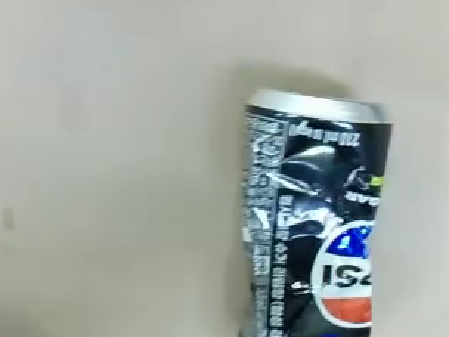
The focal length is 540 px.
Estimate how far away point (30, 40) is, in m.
0.192
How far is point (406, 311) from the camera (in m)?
0.233
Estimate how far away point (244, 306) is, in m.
0.229
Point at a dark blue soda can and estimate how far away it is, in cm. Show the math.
Location: (309, 249)
Edge pixels: (243, 245), (370, 258)
Apparent span = sqrt((370 - 243)**2 + (258 - 245)**2) = 128 px
Physical span ~ 4.4 cm
Depth = focal length * physical span / apparent span = 540 * 4.4 / 128 = 18.6 cm
